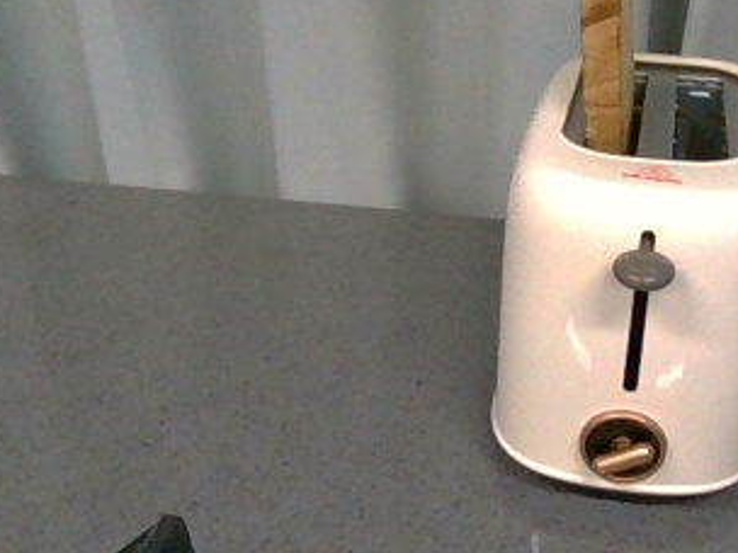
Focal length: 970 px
Query: Range to the surface at [200, 328]?
Result: 624 mm
Query: Range to the surface at [668, 268]?
Result: 362 mm
Query: Range to the surface at [176, 413]?
Result: 542 mm
Query: Range to the surface at [719, 488]?
Result: 456 mm
Query: Range to the surface at [423, 464]?
Result: 487 mm
Query: Range to the surface at [127, 144]?
Result: 812 mm
Query: I want to know how far the surface at [484, 425] is from the camera.
Result: 514 mm
